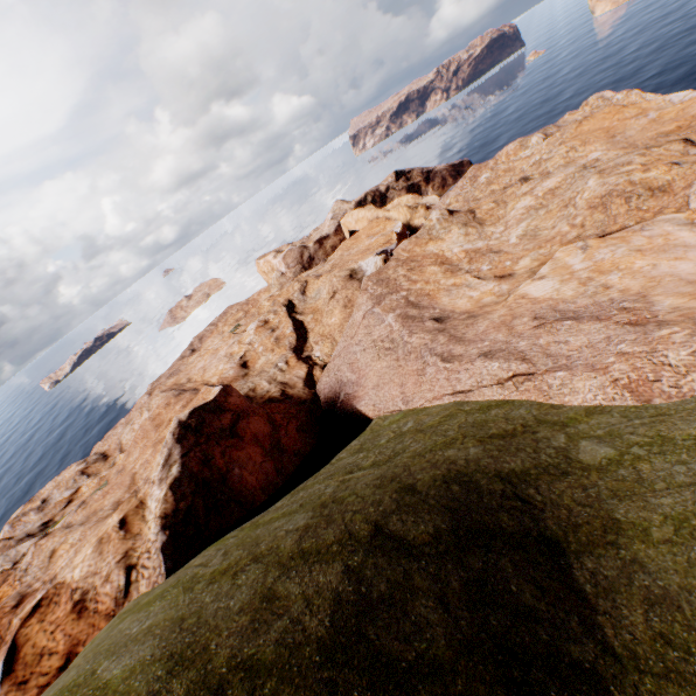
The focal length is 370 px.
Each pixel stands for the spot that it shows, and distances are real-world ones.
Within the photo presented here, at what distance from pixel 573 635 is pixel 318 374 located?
101 feet

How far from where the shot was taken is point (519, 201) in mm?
37152

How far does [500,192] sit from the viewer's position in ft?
141

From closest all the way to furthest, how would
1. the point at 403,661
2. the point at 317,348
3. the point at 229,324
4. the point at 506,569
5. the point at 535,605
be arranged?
1. the point at 403,661
2. the point at 535,605
3. the point at 506,569
4. the point at 317,348
5. the point at 229,324

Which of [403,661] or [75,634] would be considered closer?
[403,661]

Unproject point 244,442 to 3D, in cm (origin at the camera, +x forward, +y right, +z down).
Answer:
(2319, -649, 591)

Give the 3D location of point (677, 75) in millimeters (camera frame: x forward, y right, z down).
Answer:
(67402, 57854, -47803)

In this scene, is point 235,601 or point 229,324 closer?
point 235,601

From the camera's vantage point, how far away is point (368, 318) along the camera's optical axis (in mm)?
33426

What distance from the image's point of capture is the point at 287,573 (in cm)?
938

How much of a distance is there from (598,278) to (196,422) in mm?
24682

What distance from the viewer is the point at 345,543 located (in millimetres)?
10286

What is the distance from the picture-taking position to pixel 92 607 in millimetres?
14118

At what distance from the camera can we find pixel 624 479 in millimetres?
12049

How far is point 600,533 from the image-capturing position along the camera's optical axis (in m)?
10.3

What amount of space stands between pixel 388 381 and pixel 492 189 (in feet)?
105

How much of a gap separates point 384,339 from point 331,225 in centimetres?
5449

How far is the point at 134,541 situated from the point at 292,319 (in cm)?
3324

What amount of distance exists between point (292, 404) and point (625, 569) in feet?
78.8

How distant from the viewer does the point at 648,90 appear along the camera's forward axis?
227ft

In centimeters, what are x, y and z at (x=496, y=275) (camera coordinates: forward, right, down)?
(2997, 1179, -576)

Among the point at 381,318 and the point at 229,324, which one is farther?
the point at 229,324

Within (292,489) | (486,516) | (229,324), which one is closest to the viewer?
(486,516)
